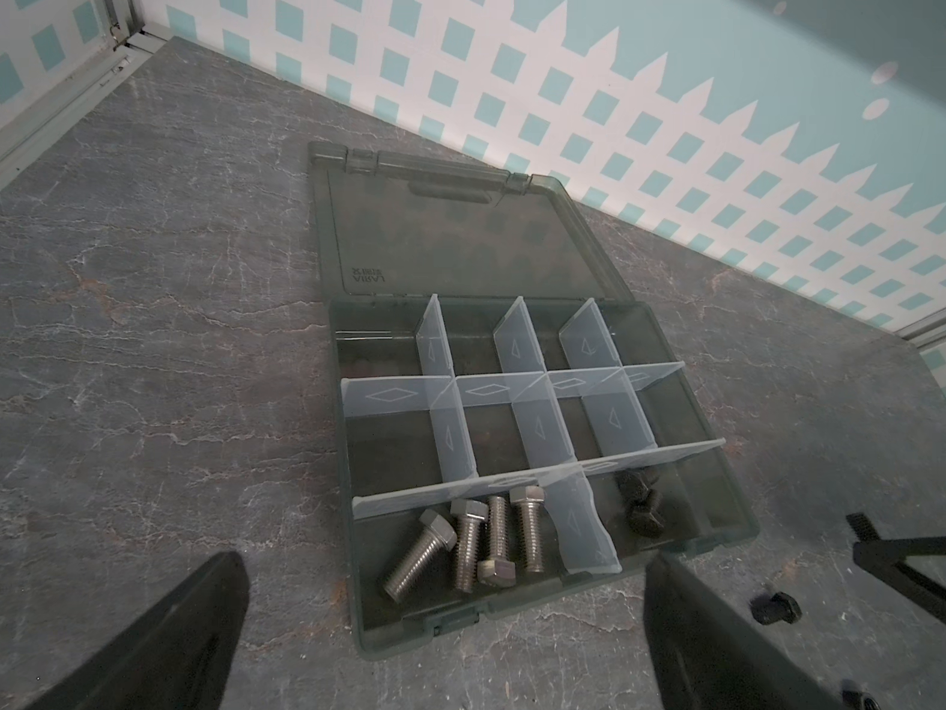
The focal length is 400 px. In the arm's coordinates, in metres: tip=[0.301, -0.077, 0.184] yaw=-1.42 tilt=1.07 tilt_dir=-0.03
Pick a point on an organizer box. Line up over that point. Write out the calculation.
Organizer box: at (397, 638)
Where the gripper would land: (353, 607)
Offset right in the picture ≈ 0.025 m
Offset up in the picture ≈ -0.012 m
Picture right, in the arm's axes = (cos(yaw), sin(yaw)) = (cos(-1.42), sin(-1.42)) = (0.150, -0.989)
Picture up, in the arm's axes = (-sin(yaw), cos(yaw)) = (0.989, 0.150)
Move = offset right * picture right + offset up * picture up = 0.025 * (0.150, -0.989) + (-0.012) * (0.989, 0.150) = (-0.008, -0.027) m
Goal = tip + move = (0.301, -0.077) + (-0.008, -0.027) = (0.293, -0.104) m
Distance to move = sqrt((-0.008)^2 + (-0.027)^2) = 0.028 m
Lined up already (within 0.02 m)? 0.028 >= 0.02, so no
